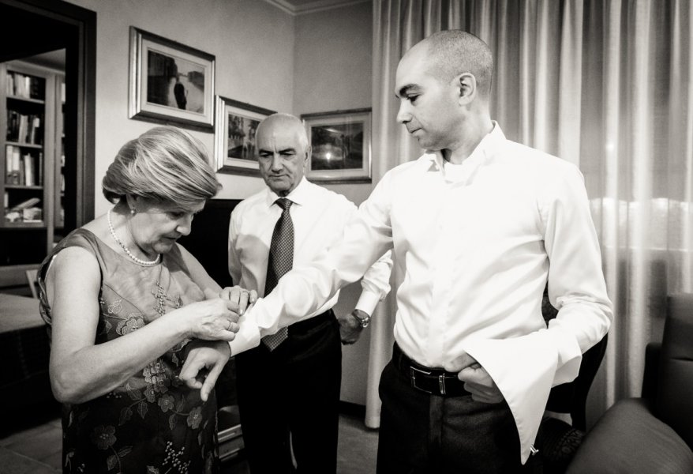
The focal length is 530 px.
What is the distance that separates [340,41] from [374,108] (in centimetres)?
71

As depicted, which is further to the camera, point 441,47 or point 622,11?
point 622,11

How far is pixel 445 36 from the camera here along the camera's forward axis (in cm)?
156

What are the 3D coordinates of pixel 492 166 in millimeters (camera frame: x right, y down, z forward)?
(419, -203, 1526)

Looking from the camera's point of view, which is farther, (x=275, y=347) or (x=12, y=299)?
(x=12, y=299)

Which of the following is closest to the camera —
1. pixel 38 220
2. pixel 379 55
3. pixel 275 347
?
pixel 275 347

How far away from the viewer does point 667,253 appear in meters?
2.76

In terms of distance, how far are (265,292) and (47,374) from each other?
2074 mm

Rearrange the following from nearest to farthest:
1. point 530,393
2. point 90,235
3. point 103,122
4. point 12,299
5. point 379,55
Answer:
point 530,393
point 90,235
point 103,122
point 379,55
point 12,299

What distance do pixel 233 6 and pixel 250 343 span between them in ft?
9.04

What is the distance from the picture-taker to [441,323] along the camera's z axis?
147 centimetres

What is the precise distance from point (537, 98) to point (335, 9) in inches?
67.7

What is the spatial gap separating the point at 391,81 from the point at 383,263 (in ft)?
4.54

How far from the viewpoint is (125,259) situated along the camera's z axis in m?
1.44

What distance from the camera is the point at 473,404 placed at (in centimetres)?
143

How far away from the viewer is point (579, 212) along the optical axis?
138 cm

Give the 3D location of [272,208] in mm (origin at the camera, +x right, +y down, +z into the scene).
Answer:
(-363, -138, 2607)

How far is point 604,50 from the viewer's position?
113 inches

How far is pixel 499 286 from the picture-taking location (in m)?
1.43

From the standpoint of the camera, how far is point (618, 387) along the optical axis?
9.45 feet

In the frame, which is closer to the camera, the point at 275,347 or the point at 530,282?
the point at 530,282

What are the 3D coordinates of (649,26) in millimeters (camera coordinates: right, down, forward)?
(1573, -1093, 2756)

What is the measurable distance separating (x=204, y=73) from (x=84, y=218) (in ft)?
3.94
